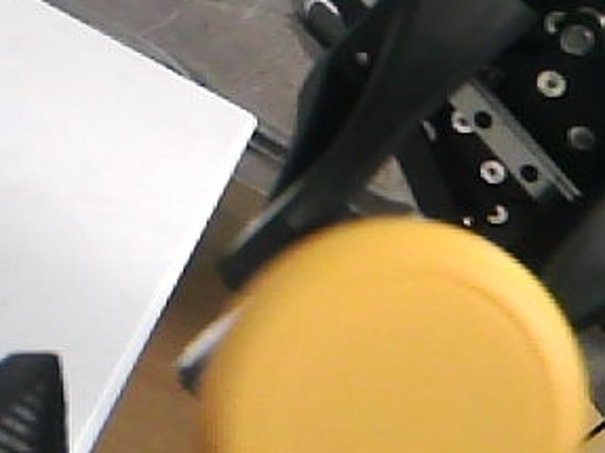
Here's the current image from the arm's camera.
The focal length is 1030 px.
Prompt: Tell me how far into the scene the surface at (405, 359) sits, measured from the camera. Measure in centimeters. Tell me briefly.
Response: It's about 9.5cm away.

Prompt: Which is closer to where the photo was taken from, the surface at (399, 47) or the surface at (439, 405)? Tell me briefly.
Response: The surface at (439, 405) is closest.

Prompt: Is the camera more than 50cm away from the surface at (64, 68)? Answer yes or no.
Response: Yes.

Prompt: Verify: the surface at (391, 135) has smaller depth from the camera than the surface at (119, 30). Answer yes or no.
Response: Yes.

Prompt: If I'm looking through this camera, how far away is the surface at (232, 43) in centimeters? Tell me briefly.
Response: The depth is 115.0cm.

